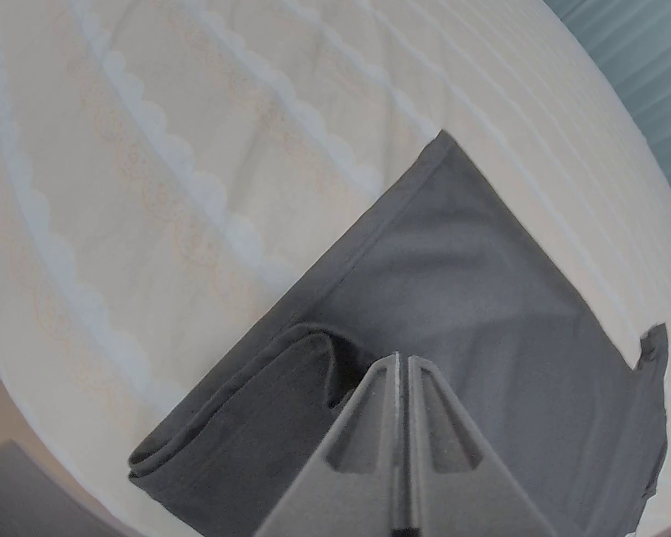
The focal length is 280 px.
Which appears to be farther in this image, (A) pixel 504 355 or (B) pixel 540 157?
(B) pixel 540 157

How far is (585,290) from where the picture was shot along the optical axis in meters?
0.22

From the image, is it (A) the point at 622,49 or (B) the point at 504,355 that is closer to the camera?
(B) the point at 504,355

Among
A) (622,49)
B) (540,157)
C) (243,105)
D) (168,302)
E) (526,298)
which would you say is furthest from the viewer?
(622,49)

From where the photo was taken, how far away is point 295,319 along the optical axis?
0.456 feet

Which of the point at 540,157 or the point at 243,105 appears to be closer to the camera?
the point at 243,105

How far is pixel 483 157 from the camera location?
0.21m

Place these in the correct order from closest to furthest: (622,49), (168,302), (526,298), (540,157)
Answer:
(168,302) → (526,298) → (540,157) → (622,49)

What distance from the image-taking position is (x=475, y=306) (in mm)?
168

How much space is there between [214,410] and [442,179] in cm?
18.4

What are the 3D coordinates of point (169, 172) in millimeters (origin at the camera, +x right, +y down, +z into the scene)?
(-88, -45, 135)

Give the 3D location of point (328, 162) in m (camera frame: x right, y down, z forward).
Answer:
(-0.006, -0.062, 0.163)

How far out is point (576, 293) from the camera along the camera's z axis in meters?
0.21

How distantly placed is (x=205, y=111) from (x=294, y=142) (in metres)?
0.06

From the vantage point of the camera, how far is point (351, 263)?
15.2cm

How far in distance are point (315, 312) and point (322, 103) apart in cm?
13.1

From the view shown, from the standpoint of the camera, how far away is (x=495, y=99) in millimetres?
234

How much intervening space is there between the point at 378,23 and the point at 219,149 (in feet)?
0.66

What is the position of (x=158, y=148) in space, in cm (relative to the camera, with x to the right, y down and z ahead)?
(-9.7, -5.8, 13.4)

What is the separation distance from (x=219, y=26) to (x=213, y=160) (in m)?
0.11

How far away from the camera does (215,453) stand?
11.2 centimetres

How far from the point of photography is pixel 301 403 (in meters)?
0.13

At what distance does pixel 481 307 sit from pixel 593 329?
16.5cm
